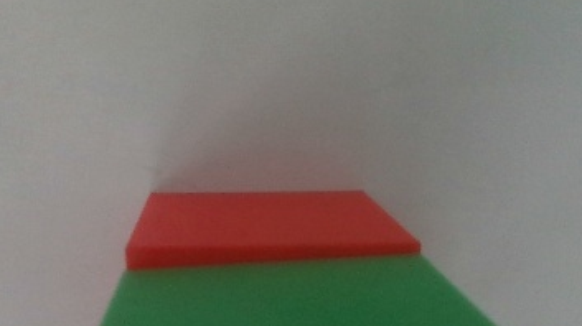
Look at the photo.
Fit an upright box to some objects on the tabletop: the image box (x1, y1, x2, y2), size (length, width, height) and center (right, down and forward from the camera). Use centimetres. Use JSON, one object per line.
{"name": "red block", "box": [125, 191, 420, 270], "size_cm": [5.0, 0.8, 3.9], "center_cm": [-0.3, 1.1, 14.2]}

